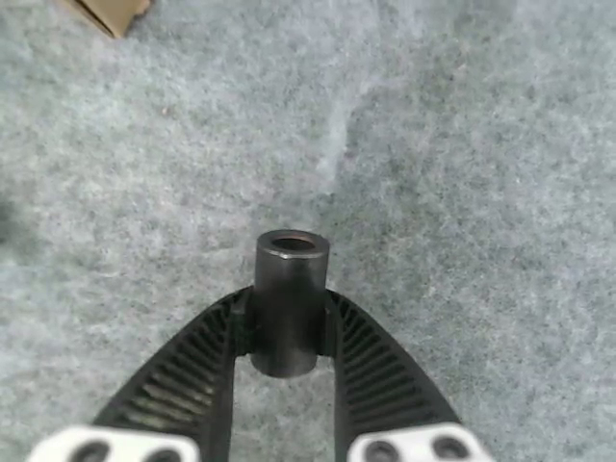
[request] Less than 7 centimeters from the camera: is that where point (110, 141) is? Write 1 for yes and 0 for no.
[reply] 0
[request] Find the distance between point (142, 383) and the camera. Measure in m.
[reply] roughly 0.088 meters
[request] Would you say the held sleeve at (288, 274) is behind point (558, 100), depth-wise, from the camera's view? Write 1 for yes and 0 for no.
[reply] 0
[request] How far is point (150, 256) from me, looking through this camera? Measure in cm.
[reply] roughly 13.9 centimeters
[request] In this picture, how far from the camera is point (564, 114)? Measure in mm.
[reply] roughly 146 millimeters
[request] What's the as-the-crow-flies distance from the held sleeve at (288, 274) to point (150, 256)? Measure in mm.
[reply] roughly 54 millimeters
